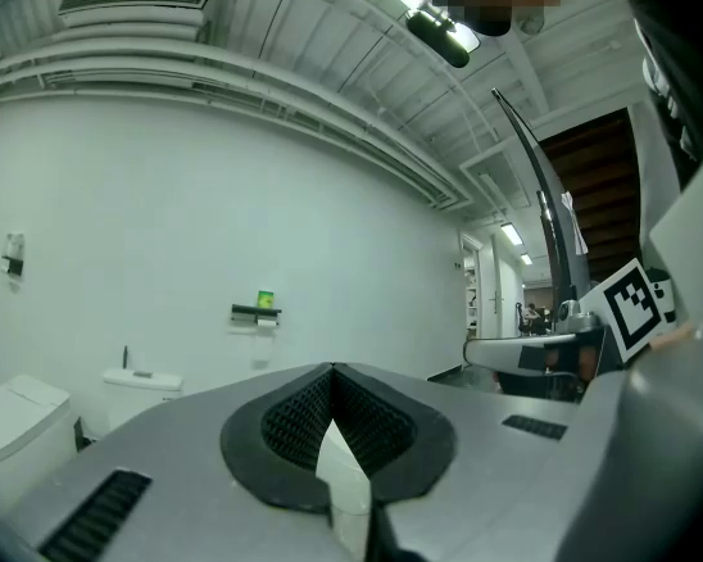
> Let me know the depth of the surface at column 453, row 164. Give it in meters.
~2.045m
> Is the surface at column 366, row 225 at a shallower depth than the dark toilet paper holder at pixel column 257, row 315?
No
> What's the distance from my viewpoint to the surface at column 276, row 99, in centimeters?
~105.2cm
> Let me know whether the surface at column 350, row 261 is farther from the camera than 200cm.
No
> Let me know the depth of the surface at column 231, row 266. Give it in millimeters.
~1048mm
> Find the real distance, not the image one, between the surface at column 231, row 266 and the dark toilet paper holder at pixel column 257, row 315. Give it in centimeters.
~34.2cm
